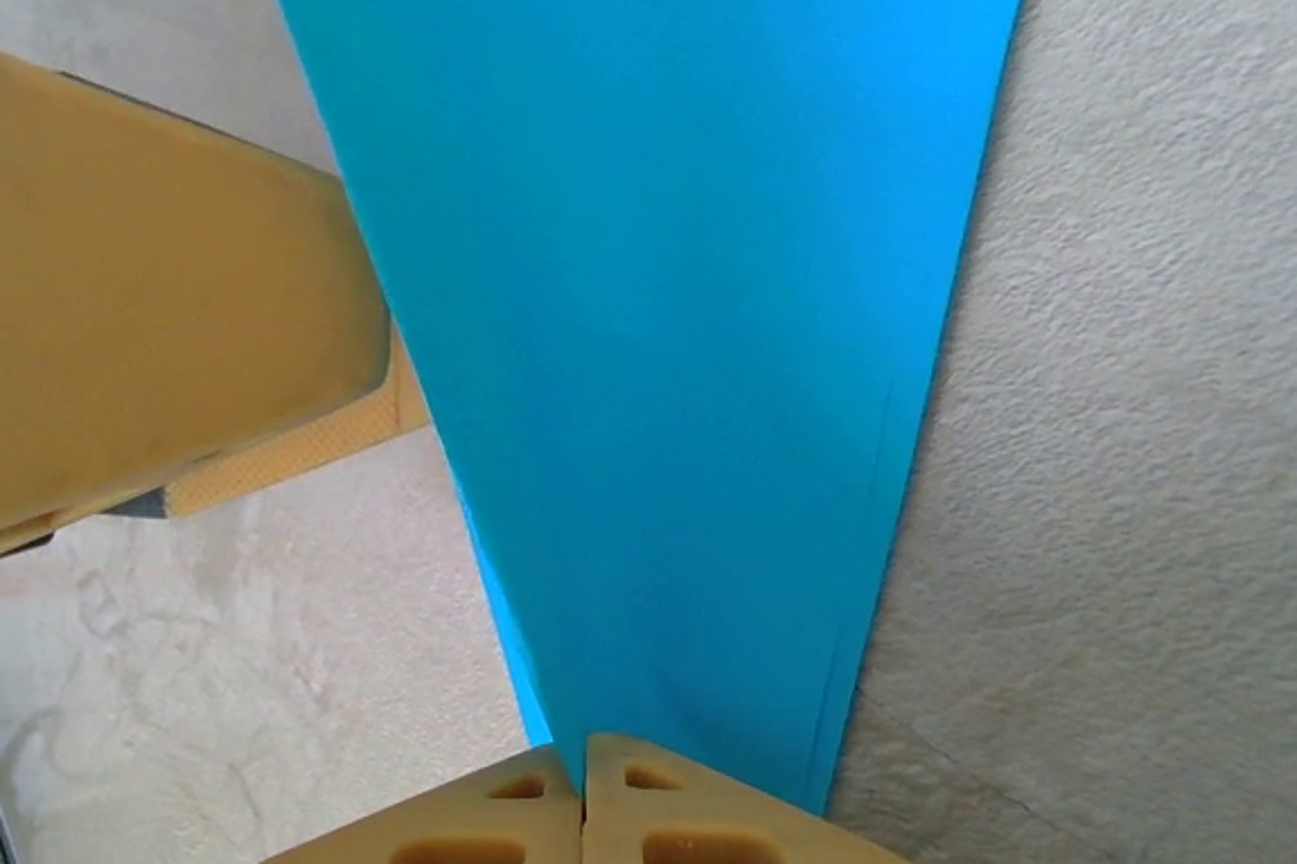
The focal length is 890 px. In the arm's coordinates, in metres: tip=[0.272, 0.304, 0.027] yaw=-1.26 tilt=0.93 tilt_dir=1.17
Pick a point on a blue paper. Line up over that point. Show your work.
Blue paper: pixel (680, 330)
Spot straight below the gripper: (658, 761)
Error right in the image: about 0.004 m
Error up in the image: about 0.049 m
Image right, in the arm's axes = (cos(yaw), sin(yaw)) = (cos(-1.26), sin(-1.26)) = (0.306, -0.952)
Image up, in the arm's axes = (-sin(yaw), cos(yaw)) = (0.952, 0.306)
Move = error right * image right + error up * image up = 0.004 * (0.306, -0.952) + 0.049 * (0.952, 0.306) = (0.048, 0.011) m
Goal = tip + move = (0.272, 0.304) + (0.048, 0.011) = (0.320, 0.315) m
Length of the move = sqrt(0.048^2 + 0.011^2) = 0.049 m
Lined up to begin with (within 0.02 m)? 0.049 >= 0.02, so no
